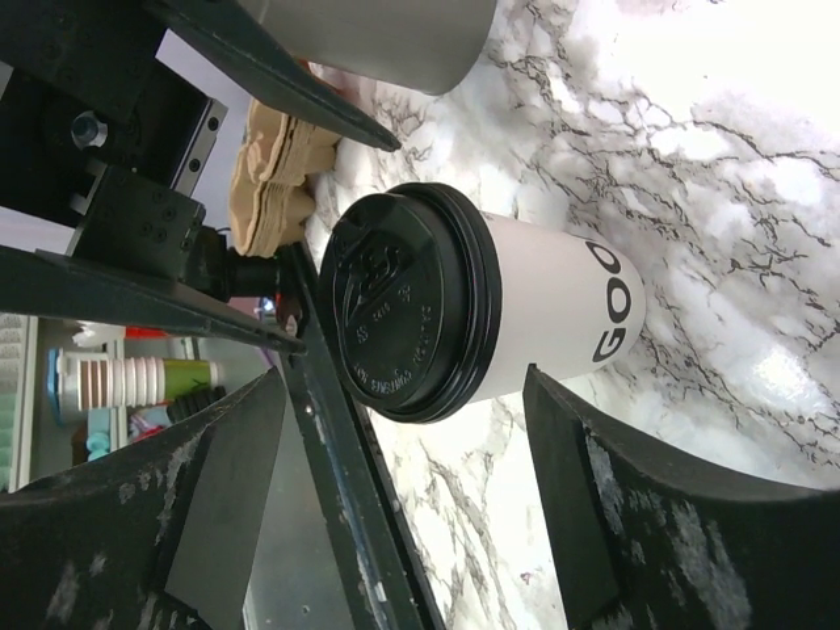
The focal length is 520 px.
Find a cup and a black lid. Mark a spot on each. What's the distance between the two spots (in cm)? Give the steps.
Cup: at (444, 295), depth: about 15.9 cm
Black lid: at (410, 288), depth: about 17.4 cm
Difference in the image plane: about 1.1 cm
Depth difference = 17.4 - 15.9 = 1.5 cm
Distance = sqrt(difference in the image plane^2 + depth difference^2) = sqrt(1.1^2 + 1.5^2) = 1.9 cm
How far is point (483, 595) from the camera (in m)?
0.334
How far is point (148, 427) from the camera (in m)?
2.169
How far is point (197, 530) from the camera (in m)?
0.094
